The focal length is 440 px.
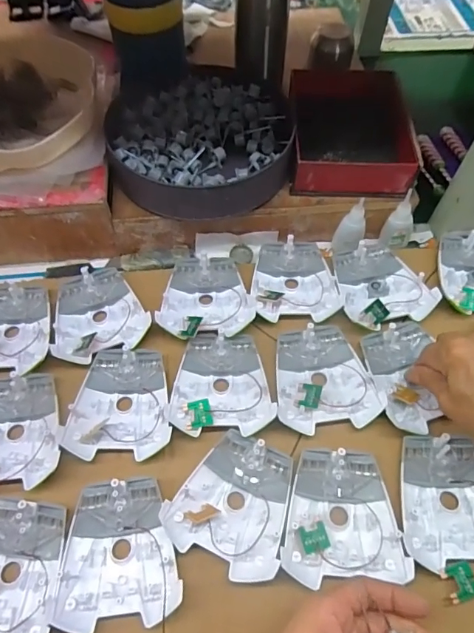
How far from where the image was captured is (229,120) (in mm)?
544

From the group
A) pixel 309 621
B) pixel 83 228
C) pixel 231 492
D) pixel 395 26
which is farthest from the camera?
pixel 395 26

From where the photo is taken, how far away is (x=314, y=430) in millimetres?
415

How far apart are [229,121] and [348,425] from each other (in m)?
0.377

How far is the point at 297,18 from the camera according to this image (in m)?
0.711

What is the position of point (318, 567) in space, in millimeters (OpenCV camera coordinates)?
(66, 204, 358)

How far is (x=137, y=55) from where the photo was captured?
21.85 inches

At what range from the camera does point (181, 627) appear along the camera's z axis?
1.131ft

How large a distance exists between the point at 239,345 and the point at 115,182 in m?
0.241

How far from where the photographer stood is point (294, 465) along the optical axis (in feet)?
1.313

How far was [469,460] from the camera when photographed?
0.400 metres

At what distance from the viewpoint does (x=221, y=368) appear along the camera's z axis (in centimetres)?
45.4

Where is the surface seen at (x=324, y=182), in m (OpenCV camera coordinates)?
(0.097, -0.149, 0.499)

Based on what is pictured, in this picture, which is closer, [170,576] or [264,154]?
[170,576]

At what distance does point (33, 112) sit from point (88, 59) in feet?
0.287

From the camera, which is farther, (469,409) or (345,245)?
(345,245)

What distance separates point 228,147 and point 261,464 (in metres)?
0.362

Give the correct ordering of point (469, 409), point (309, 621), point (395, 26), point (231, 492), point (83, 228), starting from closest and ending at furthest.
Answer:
1. point (309, 621)
2. point (469, 409)
3. point (231, 492)
4. point (83, 228)
5. point (395, 26)

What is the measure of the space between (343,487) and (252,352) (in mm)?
154

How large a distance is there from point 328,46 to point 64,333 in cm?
49.5

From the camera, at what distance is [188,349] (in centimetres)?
45.9

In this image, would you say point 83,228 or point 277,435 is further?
point 83,228

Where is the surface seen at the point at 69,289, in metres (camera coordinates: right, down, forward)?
(-0.186, -0.030, 0.493)
